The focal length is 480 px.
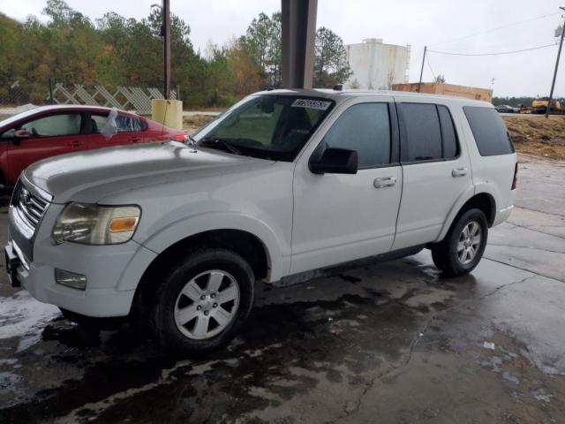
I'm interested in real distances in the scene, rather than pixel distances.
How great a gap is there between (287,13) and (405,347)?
8.34 metres

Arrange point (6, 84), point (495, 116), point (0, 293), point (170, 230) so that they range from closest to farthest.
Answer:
point (170, 230) → point (0, 293) → point (495, 116) → point (6, 84)

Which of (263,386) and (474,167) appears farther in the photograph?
(474,167)

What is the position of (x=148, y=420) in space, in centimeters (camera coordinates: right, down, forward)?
(-72, 112, 256)

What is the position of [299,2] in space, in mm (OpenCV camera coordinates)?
(357, -4346, 9883)

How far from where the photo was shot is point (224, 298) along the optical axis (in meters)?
3.23

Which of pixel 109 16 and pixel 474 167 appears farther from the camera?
pixel 109 16

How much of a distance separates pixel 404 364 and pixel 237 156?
74.2 inches

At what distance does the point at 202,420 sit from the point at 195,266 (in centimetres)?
90

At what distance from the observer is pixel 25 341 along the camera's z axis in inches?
130

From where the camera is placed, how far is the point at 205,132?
4.19 metres

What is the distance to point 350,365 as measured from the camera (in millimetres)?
3242

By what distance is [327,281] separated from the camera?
482 cm

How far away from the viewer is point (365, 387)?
3.00m

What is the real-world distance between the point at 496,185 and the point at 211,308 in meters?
3.46

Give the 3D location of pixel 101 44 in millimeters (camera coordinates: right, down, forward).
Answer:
(-20844, -19221, 54781)

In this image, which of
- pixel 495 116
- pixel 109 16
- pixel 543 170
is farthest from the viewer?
pixel 109 16

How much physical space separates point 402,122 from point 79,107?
17.4 ft

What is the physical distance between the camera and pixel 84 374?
116 inches

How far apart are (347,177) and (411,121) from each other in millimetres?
1010

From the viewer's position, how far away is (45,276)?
2.79 meters

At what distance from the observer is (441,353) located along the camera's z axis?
347 centimetres

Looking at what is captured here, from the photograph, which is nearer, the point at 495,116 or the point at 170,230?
the point at 170,230
